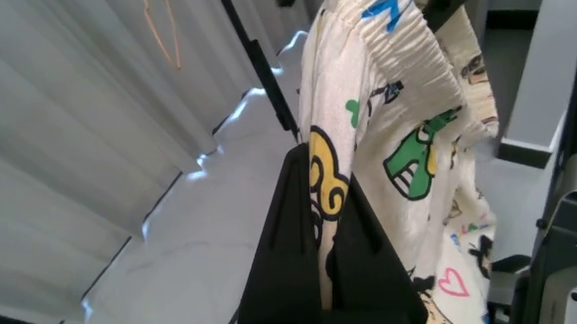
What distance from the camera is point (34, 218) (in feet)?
3.83

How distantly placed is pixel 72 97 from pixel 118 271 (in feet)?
2.52

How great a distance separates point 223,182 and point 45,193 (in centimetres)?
69.9

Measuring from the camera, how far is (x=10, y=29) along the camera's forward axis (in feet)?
3.12

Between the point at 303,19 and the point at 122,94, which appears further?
the point at 303,19

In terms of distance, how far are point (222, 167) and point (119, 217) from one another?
51.1 centimetres

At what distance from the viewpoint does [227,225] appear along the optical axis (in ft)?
4.58

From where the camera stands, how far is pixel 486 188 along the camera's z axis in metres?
1.15

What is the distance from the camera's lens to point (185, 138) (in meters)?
1.57

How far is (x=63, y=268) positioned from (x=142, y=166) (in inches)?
20.59

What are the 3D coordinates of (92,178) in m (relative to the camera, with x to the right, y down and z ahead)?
(-0.809, 0.068, 1.313)

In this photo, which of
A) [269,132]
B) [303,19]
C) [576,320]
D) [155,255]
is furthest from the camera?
[303,19]

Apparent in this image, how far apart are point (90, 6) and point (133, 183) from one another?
2.433 feet

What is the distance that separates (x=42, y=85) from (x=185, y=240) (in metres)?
0.79

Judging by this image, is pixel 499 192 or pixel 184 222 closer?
pixel 499 192

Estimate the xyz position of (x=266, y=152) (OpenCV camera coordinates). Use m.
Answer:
(-0.109, -0.045, 1.585)

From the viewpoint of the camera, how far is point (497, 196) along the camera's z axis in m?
1.11

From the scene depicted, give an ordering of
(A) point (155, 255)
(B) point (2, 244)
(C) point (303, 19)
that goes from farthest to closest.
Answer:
(C) point (303, 19)
(A) point (155, 255)
(B) point (2, 244)

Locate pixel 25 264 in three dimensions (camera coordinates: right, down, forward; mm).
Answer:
(-987, 387, 1186)

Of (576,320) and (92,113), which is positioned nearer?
(576,320)

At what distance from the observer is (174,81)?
4.824 feet

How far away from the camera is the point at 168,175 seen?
161.1 cm

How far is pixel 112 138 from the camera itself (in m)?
1.34
